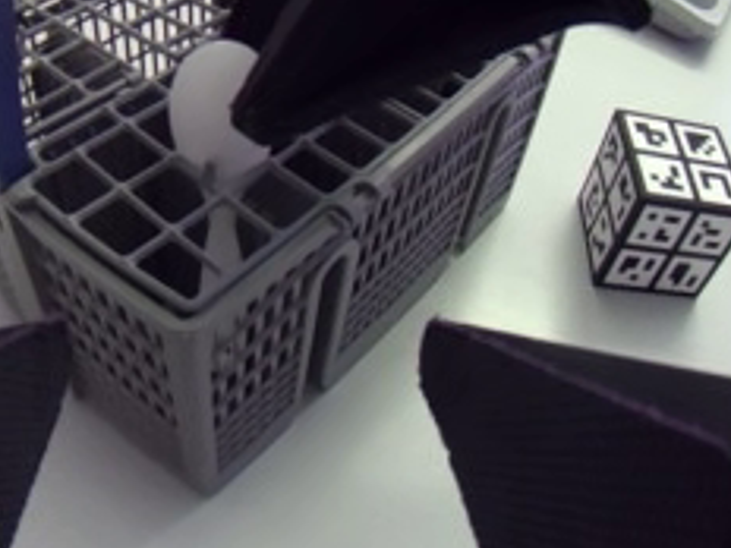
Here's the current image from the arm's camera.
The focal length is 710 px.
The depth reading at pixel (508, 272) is 33 cm.
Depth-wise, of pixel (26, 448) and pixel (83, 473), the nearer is pixel (26, 448).
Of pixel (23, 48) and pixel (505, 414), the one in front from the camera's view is pixel (505, 414).
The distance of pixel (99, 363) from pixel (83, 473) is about 6 cm.
